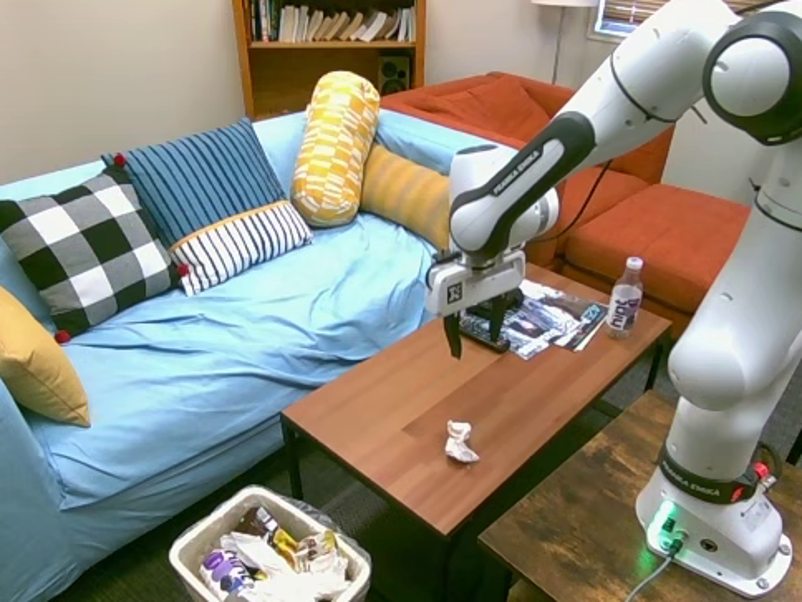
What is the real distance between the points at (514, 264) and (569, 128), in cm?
37.1
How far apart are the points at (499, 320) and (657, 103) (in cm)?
50.3
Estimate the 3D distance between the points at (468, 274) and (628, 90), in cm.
39.5
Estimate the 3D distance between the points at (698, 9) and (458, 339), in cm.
59.7
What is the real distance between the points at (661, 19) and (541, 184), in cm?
21.7
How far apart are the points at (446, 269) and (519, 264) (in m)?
0.159
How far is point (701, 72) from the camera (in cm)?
69.5
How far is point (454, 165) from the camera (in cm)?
99.1
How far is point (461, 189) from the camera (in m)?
0.994
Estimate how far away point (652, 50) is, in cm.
70.3
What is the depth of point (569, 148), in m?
0.777
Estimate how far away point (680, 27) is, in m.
0.679
